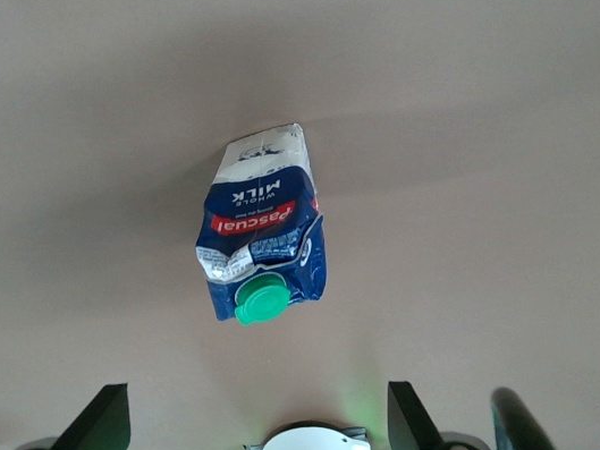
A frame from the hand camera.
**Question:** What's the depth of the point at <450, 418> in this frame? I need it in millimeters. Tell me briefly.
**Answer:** The distance from the camera to the point at <450, 418> is 652 millimeters.

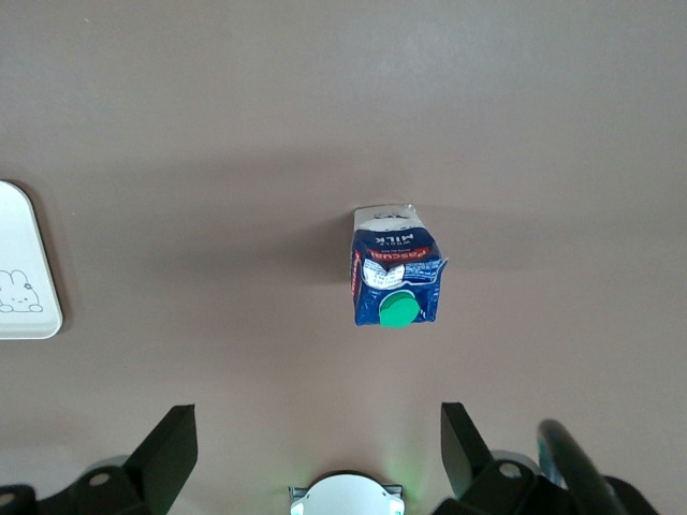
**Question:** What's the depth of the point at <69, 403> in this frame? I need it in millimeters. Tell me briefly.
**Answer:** The distance from the camera to the point at <69, 403> is 631 millimeters.

